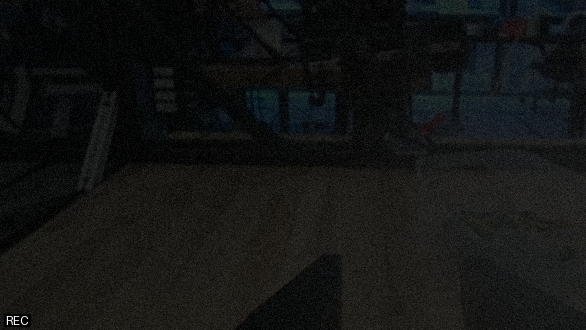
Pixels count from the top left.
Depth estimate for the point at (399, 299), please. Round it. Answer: It's about 0.42 m away.
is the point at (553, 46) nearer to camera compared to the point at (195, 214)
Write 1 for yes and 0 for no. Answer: 0
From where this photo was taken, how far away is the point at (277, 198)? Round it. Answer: 0.65 m.
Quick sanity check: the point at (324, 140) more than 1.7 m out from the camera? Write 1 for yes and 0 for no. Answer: 0
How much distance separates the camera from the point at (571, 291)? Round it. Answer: Roughly 0.39 m from the viewpoint.
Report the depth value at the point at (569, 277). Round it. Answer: 0.38 m from the camera.
